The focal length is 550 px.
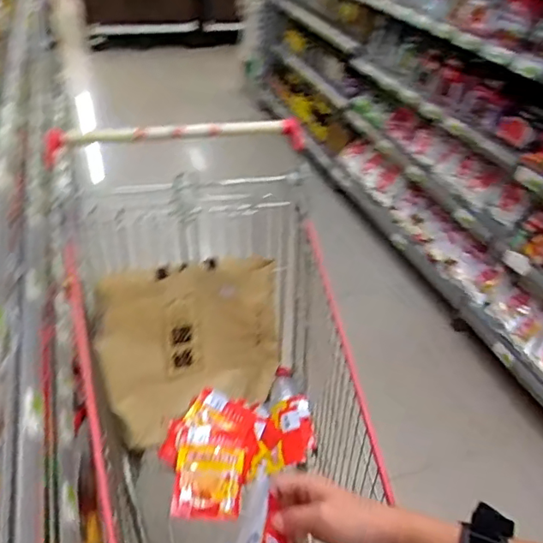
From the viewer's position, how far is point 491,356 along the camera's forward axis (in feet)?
6.137

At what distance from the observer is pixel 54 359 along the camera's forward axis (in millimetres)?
1212

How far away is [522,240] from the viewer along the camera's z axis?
1.691 meters

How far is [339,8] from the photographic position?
97.29 inches

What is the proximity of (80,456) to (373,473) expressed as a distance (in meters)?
0.607

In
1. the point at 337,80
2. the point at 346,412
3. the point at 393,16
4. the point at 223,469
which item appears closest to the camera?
the point at 346,412

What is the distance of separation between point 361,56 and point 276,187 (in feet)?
5.077

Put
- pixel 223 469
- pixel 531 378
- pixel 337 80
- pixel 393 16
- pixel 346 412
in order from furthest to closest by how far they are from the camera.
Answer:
pixel 337 80 > pixel 393 16 > pixel 531 378 > pixel 223 469 > pixel 346 412

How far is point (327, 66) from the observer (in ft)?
8.875

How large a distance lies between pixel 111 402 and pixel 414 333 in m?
1.259

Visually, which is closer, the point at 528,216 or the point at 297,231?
the point at 297,231

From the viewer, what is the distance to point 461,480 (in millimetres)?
1462

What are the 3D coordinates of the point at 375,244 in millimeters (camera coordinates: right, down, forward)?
(420, -109, 2214)

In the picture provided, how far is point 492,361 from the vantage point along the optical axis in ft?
6.080

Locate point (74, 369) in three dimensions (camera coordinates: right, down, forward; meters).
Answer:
(-0.436, 0.218, 1.218)

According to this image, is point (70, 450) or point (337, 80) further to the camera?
point (337, 80)

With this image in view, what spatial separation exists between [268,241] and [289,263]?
0.220 feet

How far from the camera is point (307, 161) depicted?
274.6cm

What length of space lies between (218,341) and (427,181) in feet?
4.354

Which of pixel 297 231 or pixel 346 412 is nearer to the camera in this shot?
pixel 346 412

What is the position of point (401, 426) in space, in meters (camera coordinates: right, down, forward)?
(0.422, 0.506, 1.787)

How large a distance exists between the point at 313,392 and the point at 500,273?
1.091 metres

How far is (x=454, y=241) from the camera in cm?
205.5
